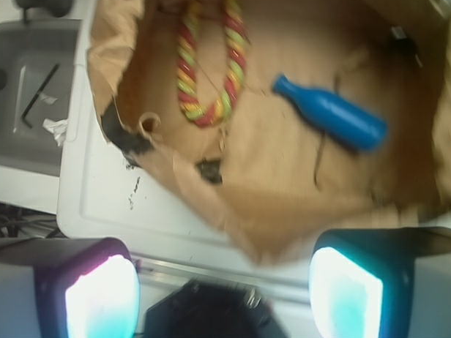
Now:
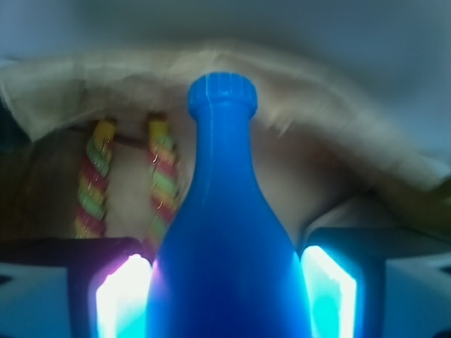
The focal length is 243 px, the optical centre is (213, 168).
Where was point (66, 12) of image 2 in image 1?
out of view
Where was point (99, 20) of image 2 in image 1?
out of view
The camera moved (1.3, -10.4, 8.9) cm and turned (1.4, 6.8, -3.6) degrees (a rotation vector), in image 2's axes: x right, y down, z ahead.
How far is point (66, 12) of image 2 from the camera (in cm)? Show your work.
Match in image 1: out of view, so can't triangulate
Estimated depth ~ 15.9 cm
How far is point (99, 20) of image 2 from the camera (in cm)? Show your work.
Match in image 1: out of view, so can't triangulate
Estimated depth ~ 16.1 cm
